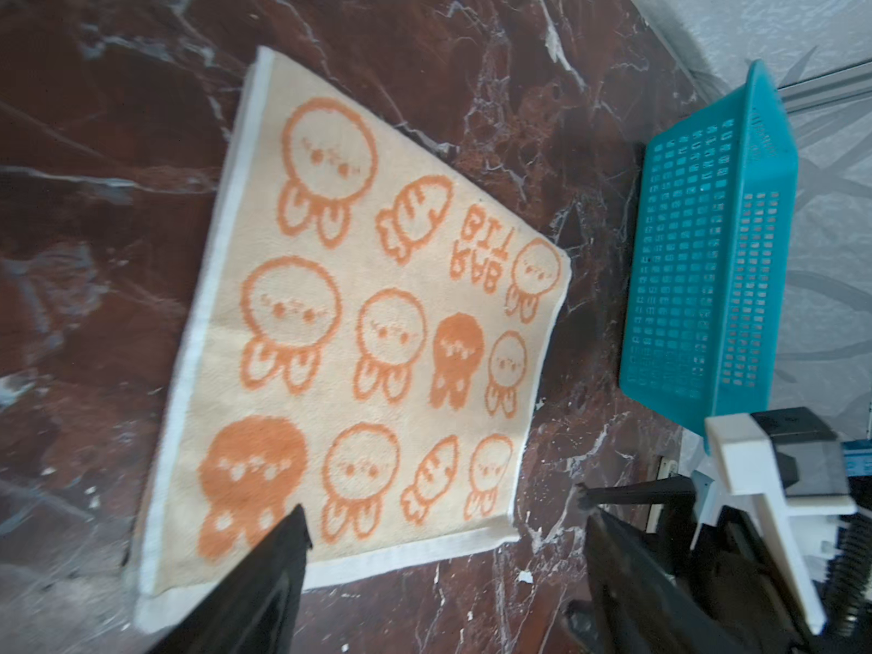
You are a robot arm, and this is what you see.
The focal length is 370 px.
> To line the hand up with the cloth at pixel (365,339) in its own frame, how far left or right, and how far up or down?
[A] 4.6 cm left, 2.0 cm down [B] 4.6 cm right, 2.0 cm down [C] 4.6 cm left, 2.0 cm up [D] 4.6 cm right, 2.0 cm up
A
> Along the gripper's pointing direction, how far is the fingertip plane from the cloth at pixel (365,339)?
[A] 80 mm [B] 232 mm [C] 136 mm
C
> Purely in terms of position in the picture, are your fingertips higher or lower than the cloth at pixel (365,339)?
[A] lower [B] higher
A
